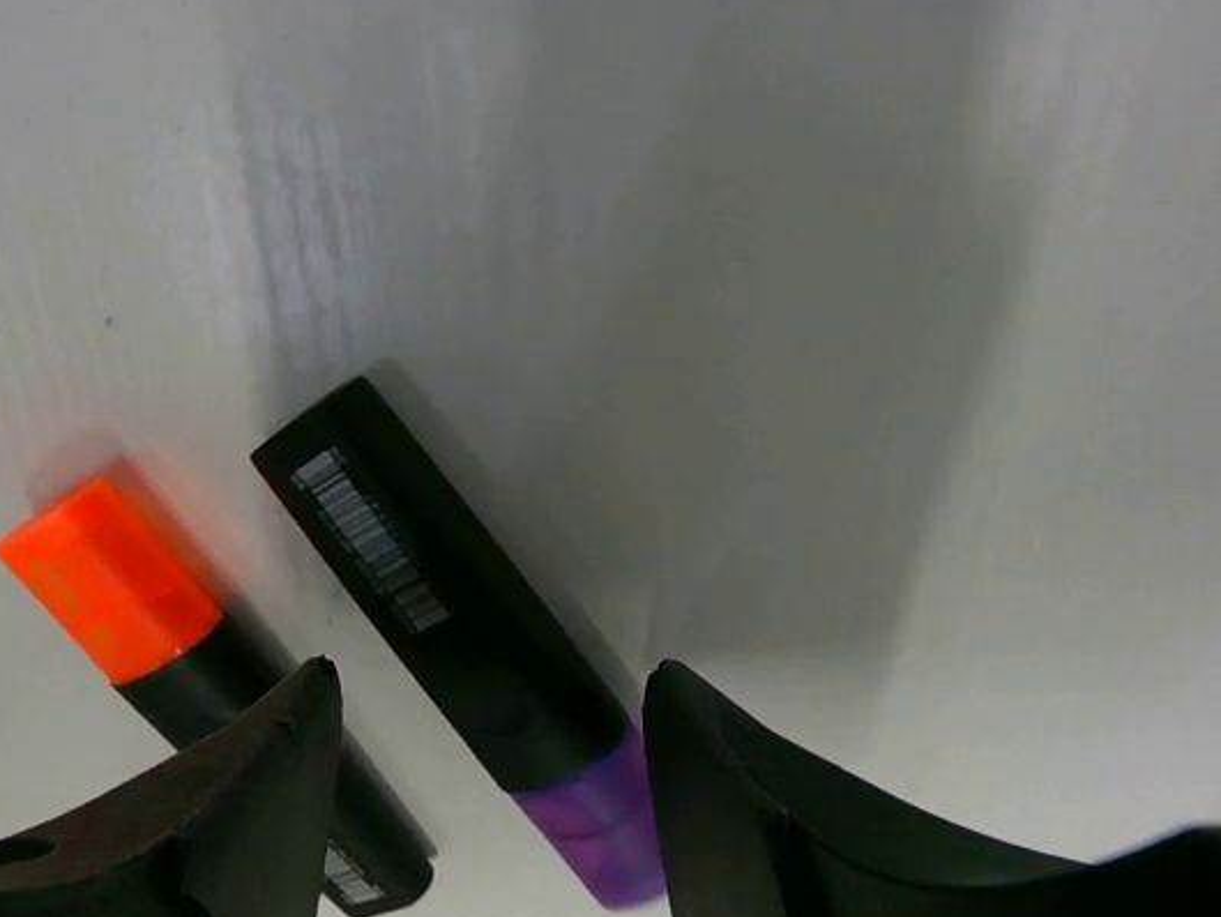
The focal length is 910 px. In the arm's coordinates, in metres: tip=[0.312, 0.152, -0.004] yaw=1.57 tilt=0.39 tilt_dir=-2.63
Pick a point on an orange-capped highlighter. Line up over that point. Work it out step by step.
Orange-capped highlighter: at (104, 565)
Going straight down, the gripper lands at: (490, 684)
Gap right in the image ≈ -0.066 m
Gap up in the image ≈ 0.016 m
Image right, in the arm's axes = (cos(yaw), sin(yaw)) = (cos(1.57), sin(1.57)) = (0.001, 1.000)
Image up, in the arm's axes = (-sin(yaw), cos(yaw)) = (-1.000, 0.001)
Move = gap right × image right + gap up × image up = -0.066 × (0.001, 1.000) + 0.016 × (-1.000, 0.001) = (-0.016, -0.066) m
Target = tip + move = (0.312, 0.152) + (-0.016, -0.066) = (0.296, 0.086) m
Distance to move = √((-0.016)² + (-0.066)²) = 0.068 m
Lined up before moving (within 0.02 m)? 0.068 ≥ 0.02, so no
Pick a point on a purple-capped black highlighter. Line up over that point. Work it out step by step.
Purple-capped black highlighter: at (360, 484)
Going straight down, the gripper lands at: (490, 684)
Gap right in the image ≈ -0.020 m
Gap up in the image ≈ 0.034 m
Image right, in the arm's axes = (cos(yaw), sin(yaw)) = (cos(1.57), sin(1.57)) = (0.001, 1.000)
Image up, in the arm's axes = (-sin(yaw), cos(yaw)) = (-1.000, 0.001)
Move = gap right × image right + gap up × image up = -0.020 × (0.001, 1.000) + 0.034 × (-1.000, 0.001) = (-0.034, -0.020) m
Target = tip + move = (0.312, 0.152) + (-0.034, -0.020) = (0.278, 0.132) m
Distance to move = √((-0.034)² + (-0.020)²) = 0.039 m
Lined up before moving (within 0.02 m)? 0.039 ≥ 0.02, so no
